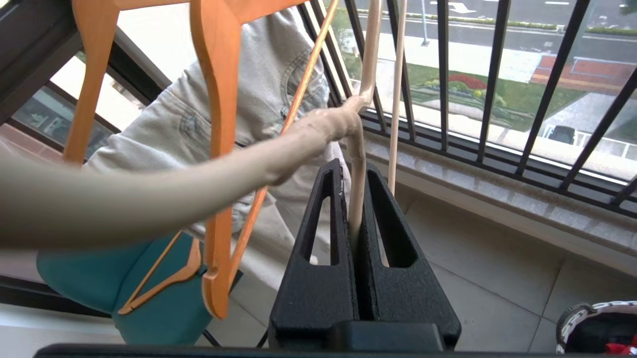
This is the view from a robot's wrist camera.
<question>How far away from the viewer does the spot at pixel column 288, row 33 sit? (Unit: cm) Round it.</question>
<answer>55 centimeters</answer>
